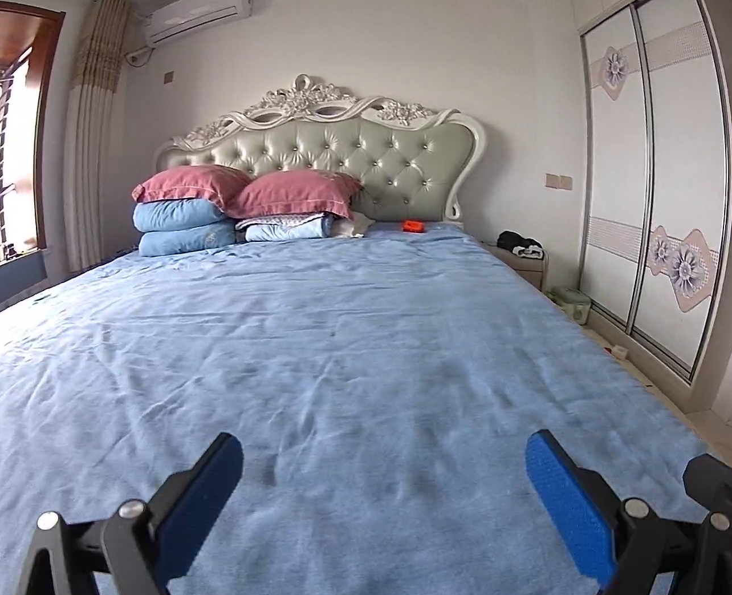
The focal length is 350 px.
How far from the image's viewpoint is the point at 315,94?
1857 mm

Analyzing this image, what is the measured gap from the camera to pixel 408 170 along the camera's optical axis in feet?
6.234

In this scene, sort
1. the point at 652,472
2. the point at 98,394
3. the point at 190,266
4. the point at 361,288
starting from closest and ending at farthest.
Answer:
the point at 652,472 → the point at 98,394 → the point at 361,288 → the point at 190,266

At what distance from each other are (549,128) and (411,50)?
992mm

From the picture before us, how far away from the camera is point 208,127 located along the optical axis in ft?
6.350

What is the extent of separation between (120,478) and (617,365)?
621 millimetres

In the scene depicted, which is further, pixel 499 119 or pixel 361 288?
pixel 499 119

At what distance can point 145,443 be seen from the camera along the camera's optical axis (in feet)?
0.893

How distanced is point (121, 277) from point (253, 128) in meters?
1.274

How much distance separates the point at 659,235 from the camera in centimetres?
125.2

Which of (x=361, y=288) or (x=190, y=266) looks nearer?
(x=361, y=288)

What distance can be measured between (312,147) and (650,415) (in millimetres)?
2024

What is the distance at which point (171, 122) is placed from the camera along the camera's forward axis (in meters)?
1.970

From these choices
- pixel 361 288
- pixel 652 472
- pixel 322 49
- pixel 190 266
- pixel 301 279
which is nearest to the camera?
pixel 652 472

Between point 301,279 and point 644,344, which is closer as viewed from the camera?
point 301,279

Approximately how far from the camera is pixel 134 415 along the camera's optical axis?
0.315m

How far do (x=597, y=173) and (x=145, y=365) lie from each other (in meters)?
2.388

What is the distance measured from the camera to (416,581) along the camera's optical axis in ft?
0.496

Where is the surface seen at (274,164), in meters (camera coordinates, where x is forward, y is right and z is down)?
(1.953, -0.549, -0.804)

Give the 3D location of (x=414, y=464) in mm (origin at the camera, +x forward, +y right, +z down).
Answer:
(253, 38, 132)

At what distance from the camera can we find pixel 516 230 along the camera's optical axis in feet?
6.759

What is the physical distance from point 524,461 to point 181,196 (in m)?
1.824

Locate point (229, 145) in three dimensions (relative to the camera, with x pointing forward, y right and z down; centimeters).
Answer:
(194.7, -85.8, -97.1)
